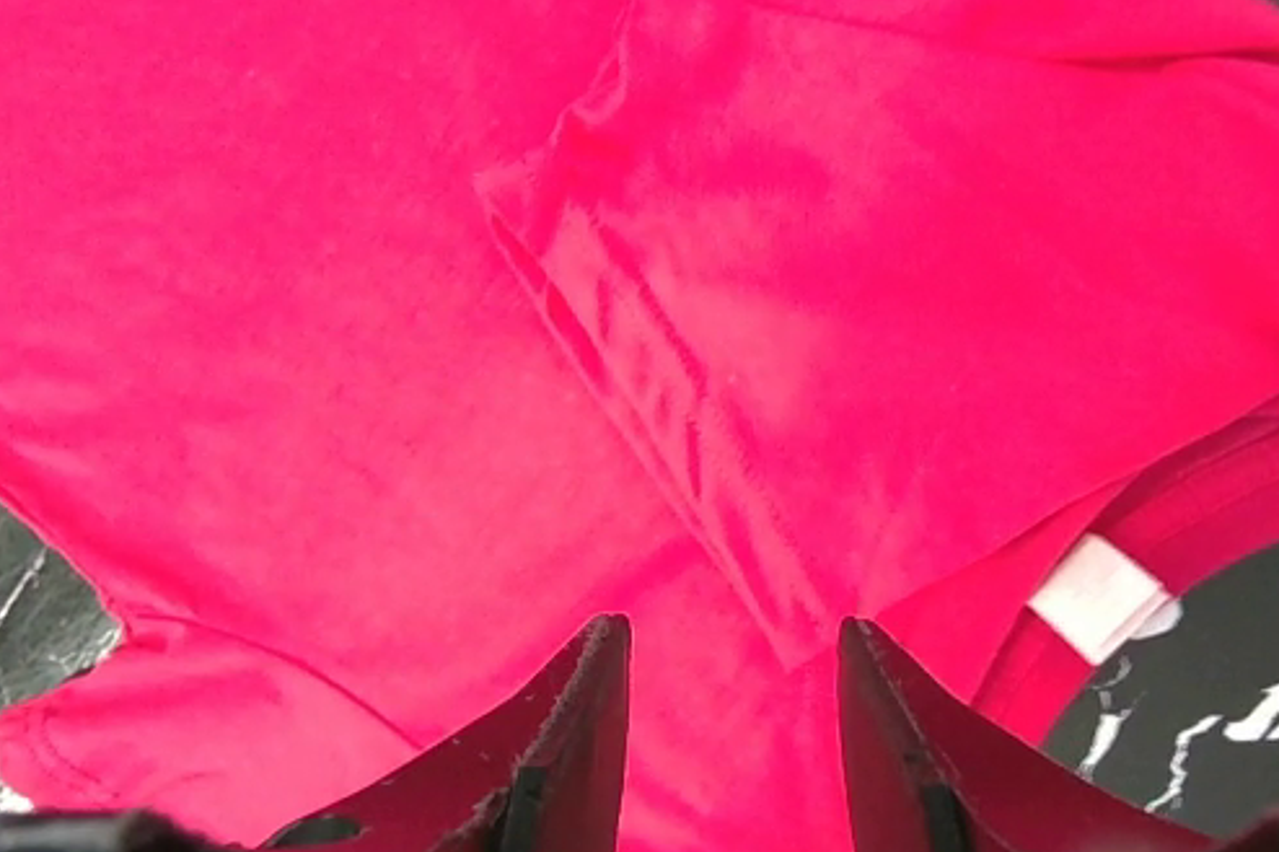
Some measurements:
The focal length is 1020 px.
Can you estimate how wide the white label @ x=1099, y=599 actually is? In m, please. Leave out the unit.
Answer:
0.025
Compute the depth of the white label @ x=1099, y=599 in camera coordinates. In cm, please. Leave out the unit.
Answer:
25.9
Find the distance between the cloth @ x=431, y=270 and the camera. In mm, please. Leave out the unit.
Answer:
286
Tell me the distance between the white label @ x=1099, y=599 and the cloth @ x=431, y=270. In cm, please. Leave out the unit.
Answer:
20.3
